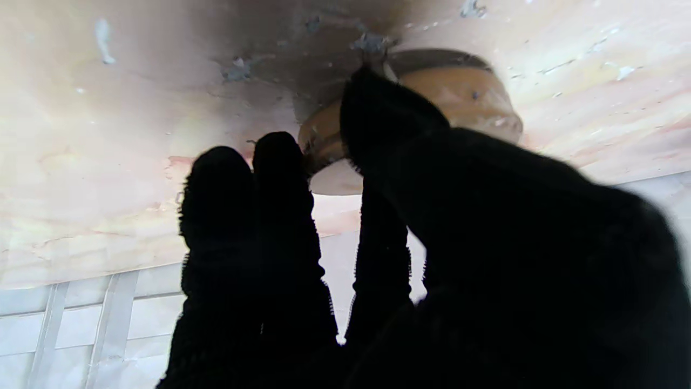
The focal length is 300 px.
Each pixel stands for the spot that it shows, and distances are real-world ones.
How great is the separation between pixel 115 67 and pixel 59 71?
0.014 metres

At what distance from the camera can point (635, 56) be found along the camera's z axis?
0.115 metres

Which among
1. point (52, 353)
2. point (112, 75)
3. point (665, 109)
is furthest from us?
point (52, 353)

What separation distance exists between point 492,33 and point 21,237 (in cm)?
29.6

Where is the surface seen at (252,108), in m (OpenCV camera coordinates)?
(-0.035, -0.029, 0.104)

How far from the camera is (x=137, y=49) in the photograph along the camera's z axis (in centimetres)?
7.3

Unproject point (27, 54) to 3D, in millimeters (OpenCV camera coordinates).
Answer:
(-79, -33, 70)

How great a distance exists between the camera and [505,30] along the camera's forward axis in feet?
0.294

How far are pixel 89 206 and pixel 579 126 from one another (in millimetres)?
290

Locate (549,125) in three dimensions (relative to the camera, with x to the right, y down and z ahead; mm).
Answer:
(112, -37, 166)

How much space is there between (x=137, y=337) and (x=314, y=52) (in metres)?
0.430

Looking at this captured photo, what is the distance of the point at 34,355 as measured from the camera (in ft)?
1.141

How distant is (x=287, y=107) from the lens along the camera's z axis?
10.7 centimetres

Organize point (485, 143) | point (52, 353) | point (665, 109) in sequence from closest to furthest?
point (485, 143) < point (665, 109) < point (52, 353)

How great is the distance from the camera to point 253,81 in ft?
0.299

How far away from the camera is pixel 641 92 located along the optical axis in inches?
5.78

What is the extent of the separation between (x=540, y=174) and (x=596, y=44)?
0.090m

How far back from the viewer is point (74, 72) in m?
0.076

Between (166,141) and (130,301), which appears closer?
(166,141)

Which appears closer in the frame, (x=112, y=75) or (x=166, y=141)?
(x=112, y=75)

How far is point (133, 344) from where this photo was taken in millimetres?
353

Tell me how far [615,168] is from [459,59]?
1.016 ft

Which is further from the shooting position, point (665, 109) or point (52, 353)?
point (52, 353)
